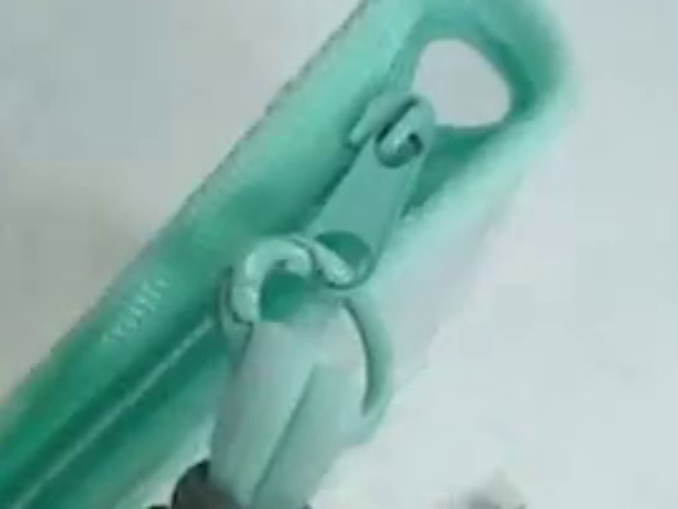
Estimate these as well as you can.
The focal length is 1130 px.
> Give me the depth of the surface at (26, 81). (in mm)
351mm
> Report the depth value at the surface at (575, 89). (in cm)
40.7cm
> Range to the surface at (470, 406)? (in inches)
14.1in
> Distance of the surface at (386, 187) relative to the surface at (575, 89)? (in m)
0.300m
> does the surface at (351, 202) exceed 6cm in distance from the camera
yes
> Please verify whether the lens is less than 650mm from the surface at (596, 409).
yes
